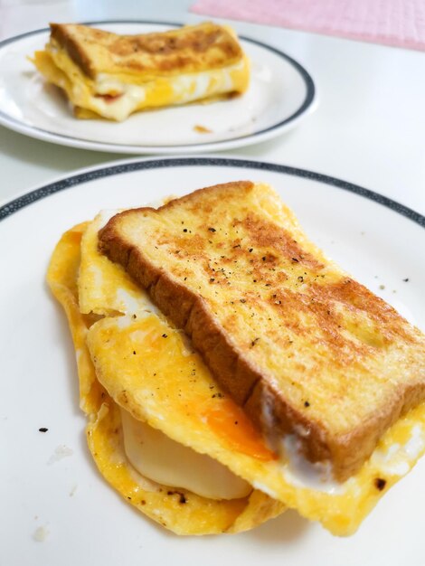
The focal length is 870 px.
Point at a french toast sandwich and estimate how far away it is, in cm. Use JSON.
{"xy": [142, 67], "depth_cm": 53.4}
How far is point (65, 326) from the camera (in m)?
0.382
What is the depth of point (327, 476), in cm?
32.3
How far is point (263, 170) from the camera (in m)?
0.457
